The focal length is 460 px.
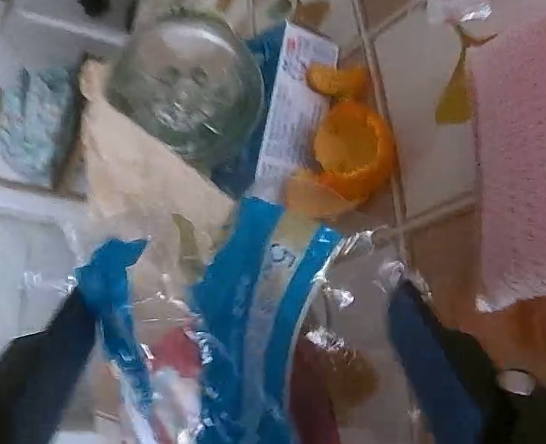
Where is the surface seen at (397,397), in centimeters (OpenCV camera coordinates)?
(4.6, 6.5, 15.5)

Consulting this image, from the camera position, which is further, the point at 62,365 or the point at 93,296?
the point at 93,296

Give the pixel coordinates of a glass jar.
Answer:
(184,87)

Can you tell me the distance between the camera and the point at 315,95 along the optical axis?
0.214 metres

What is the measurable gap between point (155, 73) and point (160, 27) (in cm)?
2.0

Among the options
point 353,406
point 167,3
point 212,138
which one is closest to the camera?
point 353,406

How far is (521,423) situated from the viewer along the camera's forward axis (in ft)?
0.207

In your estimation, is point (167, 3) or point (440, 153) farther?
point (167, 3)

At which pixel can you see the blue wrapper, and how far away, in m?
[258,302], 0.115 m

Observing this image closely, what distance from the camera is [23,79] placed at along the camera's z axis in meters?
1.426

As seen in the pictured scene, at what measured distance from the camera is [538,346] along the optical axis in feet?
0.383

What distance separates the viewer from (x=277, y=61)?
204mm

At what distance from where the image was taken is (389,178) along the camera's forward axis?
0.584 ft

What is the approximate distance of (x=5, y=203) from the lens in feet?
5.112

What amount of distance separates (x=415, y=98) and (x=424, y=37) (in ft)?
0.089

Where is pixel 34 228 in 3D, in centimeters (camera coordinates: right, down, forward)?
(-97.4, 4.5, 169.5)

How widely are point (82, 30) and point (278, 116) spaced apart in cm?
125.2

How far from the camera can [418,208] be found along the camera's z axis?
16.5 centimetres

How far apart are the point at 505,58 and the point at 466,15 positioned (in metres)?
0.057
